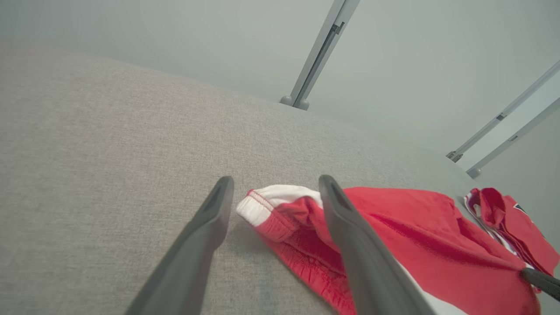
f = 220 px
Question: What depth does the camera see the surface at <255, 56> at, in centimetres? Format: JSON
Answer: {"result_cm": 62.9}

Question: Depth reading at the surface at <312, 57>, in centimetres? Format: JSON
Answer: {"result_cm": 66.5}

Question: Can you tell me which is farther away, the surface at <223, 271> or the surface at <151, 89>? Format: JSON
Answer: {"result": "surface at <151, 89>"}

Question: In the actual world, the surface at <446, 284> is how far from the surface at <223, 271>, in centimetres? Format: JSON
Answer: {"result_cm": 18.5}

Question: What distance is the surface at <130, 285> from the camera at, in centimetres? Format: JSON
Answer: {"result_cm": 12.3}

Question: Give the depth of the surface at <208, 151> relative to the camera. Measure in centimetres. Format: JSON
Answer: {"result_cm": 22.2}

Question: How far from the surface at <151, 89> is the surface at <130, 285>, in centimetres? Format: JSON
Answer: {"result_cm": 23.1}

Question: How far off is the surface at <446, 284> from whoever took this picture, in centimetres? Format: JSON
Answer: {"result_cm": 17.6}

